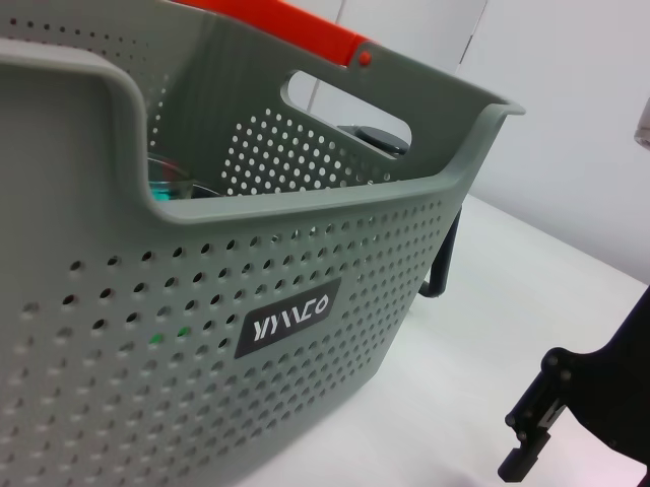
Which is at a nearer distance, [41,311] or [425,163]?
[41,311]

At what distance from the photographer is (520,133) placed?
899 millimetres

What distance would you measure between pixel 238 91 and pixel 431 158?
16.2 cm

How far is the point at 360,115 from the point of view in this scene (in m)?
0.735

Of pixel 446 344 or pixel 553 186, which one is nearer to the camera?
pixel 446 344

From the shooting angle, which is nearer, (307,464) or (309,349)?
(309,349)

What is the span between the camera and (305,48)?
1.423ft

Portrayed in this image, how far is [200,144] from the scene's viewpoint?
480 millimetres

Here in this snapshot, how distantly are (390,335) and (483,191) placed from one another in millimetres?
625

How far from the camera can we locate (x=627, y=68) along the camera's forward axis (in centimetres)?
80.9

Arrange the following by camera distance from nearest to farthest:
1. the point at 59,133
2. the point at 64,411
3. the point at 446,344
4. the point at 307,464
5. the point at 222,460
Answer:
the point at 59,133
the point at 64,411
the point at 222,460
the point at 307,464
the point at 446,344

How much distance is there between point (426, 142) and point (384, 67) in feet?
0.191

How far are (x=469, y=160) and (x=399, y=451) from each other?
170 millimetres

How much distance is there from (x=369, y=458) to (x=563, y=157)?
66.4 cm

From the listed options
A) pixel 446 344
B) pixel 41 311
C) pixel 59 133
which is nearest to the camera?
pixel 59 133

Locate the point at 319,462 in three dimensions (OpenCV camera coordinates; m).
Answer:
(0.000, 0.113, 0.326)

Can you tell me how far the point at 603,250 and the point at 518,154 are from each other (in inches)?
7.04

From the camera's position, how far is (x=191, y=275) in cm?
18.6

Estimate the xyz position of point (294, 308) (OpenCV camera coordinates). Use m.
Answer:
(-0.010, 0.024, 0.241)

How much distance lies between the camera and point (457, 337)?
0.503m

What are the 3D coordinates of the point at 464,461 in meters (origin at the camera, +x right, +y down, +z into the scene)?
(0.086, 0.126, 0.367)

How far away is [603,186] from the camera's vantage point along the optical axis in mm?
852

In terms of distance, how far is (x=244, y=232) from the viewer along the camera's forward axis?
193 mm
